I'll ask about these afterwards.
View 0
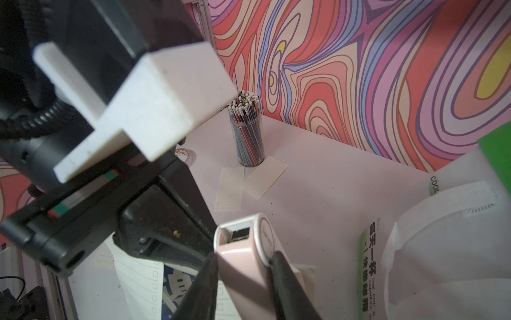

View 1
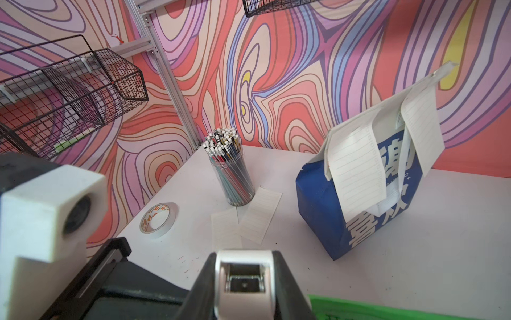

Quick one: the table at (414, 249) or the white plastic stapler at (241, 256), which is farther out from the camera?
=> the table
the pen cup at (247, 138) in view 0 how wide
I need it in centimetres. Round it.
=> 7 cm
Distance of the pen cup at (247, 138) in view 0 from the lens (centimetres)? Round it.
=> 47 cm
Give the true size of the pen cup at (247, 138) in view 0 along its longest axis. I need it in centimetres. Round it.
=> 20 cm
